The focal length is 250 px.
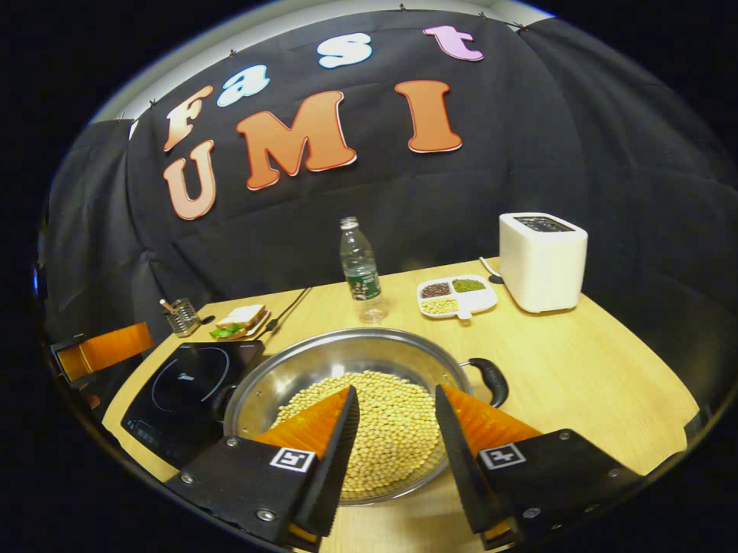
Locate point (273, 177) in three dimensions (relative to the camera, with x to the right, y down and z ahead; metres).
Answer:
(-0.297, -0.341, 0.654)

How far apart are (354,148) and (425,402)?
27.32 inches

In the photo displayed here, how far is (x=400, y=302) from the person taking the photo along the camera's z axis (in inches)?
20.51

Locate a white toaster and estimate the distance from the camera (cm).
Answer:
(541,261), 30.8 cm

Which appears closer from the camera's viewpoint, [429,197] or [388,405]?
[388,405]

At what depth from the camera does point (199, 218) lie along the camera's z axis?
707 millimetres

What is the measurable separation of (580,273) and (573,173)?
575 mm

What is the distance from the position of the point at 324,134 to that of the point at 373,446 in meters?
0.788

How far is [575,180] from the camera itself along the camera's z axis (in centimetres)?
55.0

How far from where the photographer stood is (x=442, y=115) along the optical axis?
1.795 ft

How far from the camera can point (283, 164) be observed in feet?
2.088

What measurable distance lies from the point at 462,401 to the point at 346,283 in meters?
0.597

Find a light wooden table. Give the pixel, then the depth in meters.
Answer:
[591, 375], 0.188 meters

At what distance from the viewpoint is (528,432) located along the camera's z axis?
7.0 centimetres

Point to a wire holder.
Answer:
(182, 316)

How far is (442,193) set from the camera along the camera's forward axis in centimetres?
65.0

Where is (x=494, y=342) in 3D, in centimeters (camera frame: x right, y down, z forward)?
(18.7, 11.2, 32.3)

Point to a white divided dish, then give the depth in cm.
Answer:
(457,296), 45.0 cm

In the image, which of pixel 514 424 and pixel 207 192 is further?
pixel 207 192

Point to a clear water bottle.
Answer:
(360, 268)

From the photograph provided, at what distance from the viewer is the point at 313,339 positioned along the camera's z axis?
32.1cm
